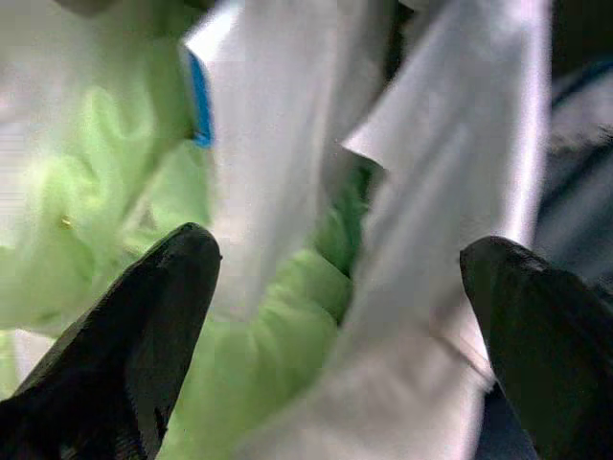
### What distance is the spot at 250,143 from the camera at in centimetres? Roughly is fine. Say it as you would aloud.
twenty-two centimetres

### Give the depth of the spot at 520,266 relative to the camera. Report lengths in centimetres. Roughly is fine. Say it as you would aloud.
eight centimetres

### Camera distance of the spot at 119,129 in centimetres? Roughly is fine. Say it as you would aloud.
twenty-two centimetres

### What distance is the spot at 504,200 from the camera at in centimetres? Roughly is fine. Say it as you would aloud.
thirteen centimetres

